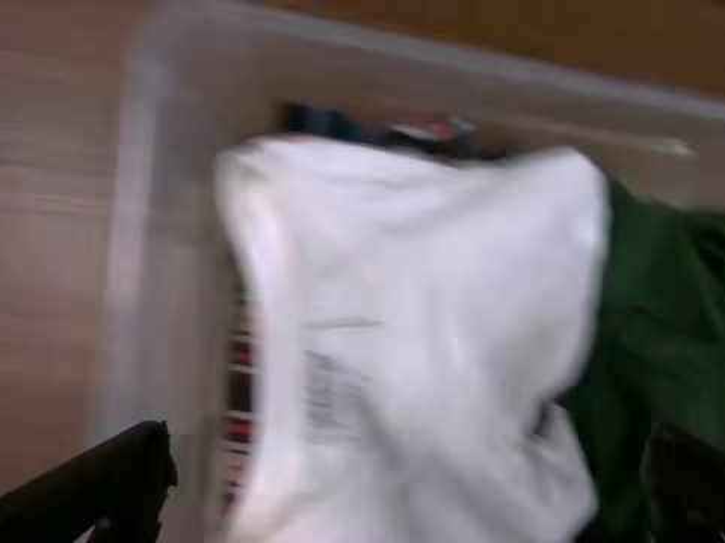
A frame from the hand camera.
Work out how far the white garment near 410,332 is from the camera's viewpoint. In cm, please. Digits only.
21
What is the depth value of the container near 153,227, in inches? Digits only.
8
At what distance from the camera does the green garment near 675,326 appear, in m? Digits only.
0.24
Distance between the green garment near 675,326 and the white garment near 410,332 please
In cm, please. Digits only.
15
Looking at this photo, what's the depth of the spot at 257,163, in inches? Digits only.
9
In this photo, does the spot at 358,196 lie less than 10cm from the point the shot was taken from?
No.
